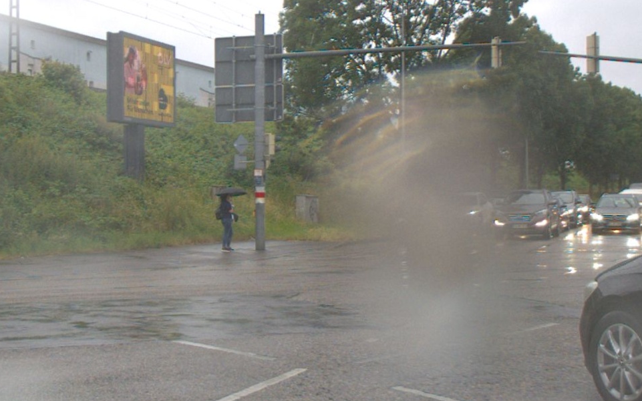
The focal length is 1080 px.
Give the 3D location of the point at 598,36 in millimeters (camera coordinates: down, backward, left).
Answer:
(-4895, -34170, -8641)

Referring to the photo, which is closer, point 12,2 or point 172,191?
point 172,191

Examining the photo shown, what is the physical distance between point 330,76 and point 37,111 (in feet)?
54.0

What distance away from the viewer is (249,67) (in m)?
31.2

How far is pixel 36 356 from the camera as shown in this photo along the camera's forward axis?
9.37 meters

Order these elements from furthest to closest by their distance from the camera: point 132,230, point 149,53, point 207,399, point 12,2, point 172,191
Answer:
point 12,2
point 149,53
point 172,191
point 132,230
point 207,399

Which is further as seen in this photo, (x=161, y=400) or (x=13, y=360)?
(x=13, y=360)

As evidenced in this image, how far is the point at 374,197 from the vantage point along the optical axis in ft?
177

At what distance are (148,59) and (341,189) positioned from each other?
69.7 ft

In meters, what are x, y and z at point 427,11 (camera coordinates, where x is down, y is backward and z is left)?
(-7.64, -45.81, -4.51)

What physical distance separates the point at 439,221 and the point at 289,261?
11959mm

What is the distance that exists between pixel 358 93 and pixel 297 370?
1512 inches

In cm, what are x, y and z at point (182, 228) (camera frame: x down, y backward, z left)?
(81, -3258, 423)

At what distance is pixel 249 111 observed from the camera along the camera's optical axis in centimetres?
3122

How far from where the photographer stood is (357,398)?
7.37m

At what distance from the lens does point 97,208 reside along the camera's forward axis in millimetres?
30492

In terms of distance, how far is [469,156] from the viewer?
68556mm

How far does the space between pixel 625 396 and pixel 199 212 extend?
27538mm

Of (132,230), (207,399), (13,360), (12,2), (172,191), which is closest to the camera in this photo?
(207,399)

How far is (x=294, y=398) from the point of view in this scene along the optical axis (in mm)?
7433

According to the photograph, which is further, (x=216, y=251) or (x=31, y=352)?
(x=216, y=251)

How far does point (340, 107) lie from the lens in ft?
171

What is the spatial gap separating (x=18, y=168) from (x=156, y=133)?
1422 centimetres
